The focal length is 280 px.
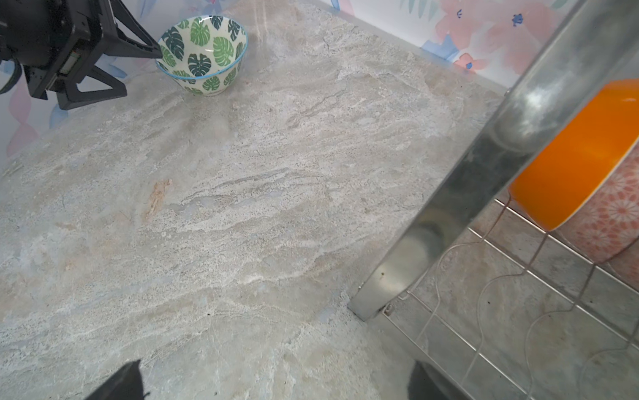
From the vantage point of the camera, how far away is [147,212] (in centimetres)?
30.4

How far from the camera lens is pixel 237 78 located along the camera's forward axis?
0.415m

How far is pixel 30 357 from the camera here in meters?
0.225

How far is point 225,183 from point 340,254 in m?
0.155

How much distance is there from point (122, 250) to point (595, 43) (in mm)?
360

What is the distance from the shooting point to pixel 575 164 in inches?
9.17

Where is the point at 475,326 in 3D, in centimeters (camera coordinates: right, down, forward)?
(13.8, 10.9, 27.9)

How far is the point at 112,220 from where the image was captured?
0.973 ft

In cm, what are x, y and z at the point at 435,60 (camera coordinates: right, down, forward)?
(16.4, -18.9, 45.8)

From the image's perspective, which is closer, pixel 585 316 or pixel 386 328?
pixel 386 328

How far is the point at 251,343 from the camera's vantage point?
25.2cm

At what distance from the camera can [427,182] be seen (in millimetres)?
350

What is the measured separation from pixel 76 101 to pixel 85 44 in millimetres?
77

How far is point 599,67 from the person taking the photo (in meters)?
0.102

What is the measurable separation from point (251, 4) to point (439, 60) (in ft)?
1.058

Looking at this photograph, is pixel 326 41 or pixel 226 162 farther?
pixel 326 41

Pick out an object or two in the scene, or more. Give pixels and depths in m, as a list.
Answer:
- dish rack (507, 138): 0.119 m
- green-leaf bowl (202, 54): 0.410 m

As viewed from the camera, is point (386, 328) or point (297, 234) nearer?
point (386, 328)
